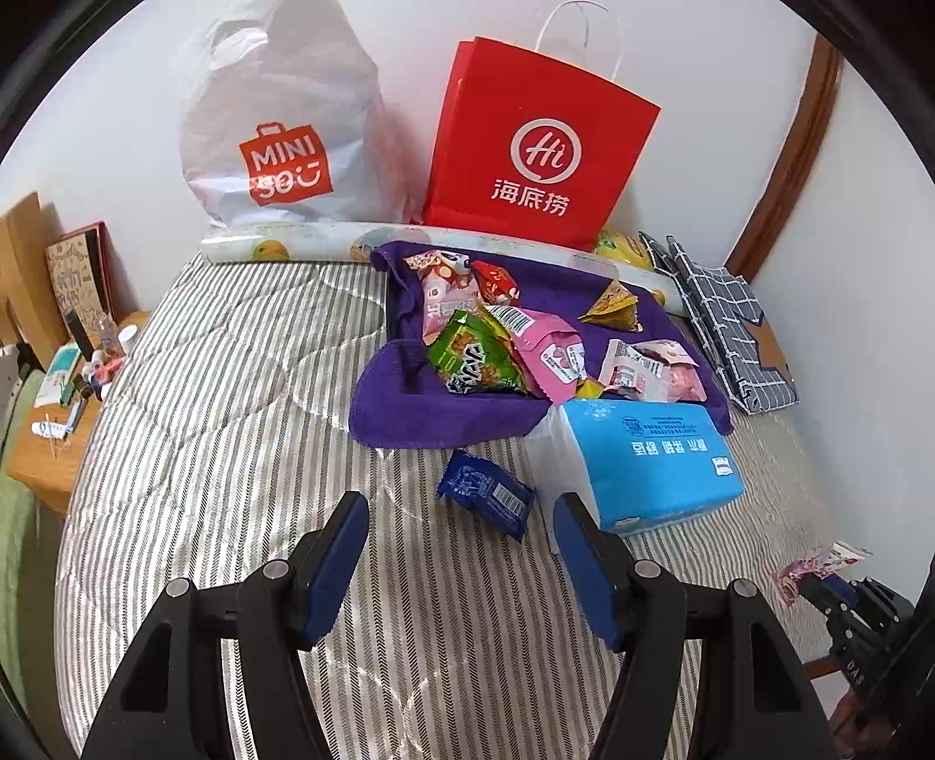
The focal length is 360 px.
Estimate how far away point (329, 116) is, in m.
0.231
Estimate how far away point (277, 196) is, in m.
0.289
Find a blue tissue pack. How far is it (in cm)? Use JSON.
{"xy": [644, 465], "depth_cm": 19.2}
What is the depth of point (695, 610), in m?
0.061
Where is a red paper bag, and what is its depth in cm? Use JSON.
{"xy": [540, 144], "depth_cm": 31.6}
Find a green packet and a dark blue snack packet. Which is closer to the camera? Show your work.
Green packet: pixel (468, 357), depth ≈ 24.0 cm
Dark blue snack packet: pixel (478, 484), depth ≈ 20.4 cm
Depths: 20.4 < 24.0
Closer: dark blue snack packet
